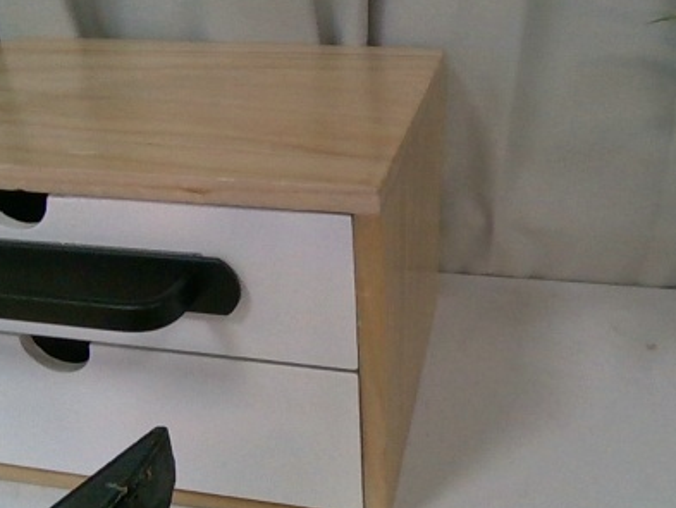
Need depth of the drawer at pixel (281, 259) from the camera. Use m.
0.298 m.

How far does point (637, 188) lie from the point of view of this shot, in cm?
54.3 cm.

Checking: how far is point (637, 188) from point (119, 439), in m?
0.428 m.

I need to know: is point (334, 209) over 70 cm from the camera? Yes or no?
No.

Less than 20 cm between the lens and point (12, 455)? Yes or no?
No.

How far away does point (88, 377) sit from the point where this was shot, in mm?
364 mm.

